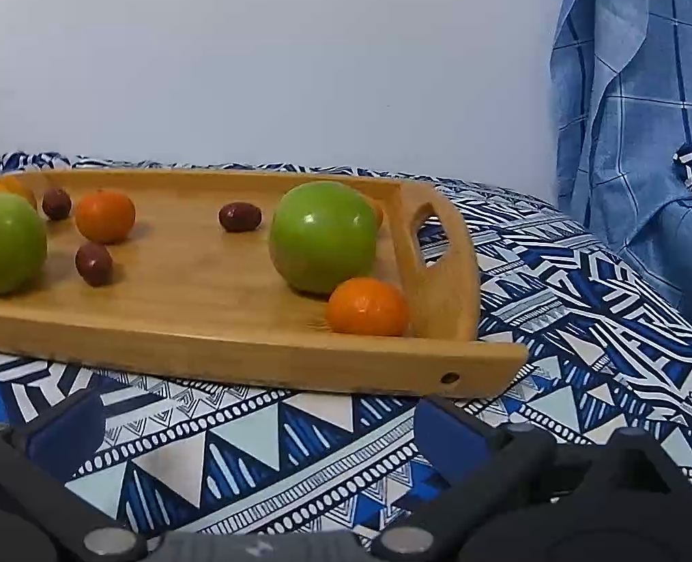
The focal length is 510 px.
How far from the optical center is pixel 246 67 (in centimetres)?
62.2

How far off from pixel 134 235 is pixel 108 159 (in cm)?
41.9

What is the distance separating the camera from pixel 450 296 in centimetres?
24.2

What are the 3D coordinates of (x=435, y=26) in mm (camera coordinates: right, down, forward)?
(128, -332, 607)

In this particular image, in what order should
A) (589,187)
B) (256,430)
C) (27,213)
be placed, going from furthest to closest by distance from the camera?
1. (589,187)
2. (27,213)
3. (256,430)

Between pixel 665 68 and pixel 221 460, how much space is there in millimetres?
657

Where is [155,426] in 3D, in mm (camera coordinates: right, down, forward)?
(-74, 58, 185)

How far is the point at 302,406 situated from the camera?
0.206 meters

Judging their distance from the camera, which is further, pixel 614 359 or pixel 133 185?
pixel 133 185

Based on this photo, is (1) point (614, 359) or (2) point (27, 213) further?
(1) point (614, 359)

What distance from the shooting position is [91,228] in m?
0.297

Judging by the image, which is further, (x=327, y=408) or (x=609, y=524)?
(x=327, y=408)

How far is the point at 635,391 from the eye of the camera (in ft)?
0.773

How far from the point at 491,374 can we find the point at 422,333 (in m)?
0.045

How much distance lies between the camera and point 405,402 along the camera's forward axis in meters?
0.214

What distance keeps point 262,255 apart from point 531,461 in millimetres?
248

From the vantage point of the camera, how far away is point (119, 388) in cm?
20.1

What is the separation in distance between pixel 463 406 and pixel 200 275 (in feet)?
0.525

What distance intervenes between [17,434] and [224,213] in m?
0.268

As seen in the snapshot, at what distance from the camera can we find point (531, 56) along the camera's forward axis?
625 millimetres

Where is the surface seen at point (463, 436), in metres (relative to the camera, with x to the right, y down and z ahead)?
(0.026, 0.034, 0.107)

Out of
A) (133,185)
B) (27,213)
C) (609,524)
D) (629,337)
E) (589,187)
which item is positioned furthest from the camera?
(589,187)

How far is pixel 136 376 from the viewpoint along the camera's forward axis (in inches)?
8.26
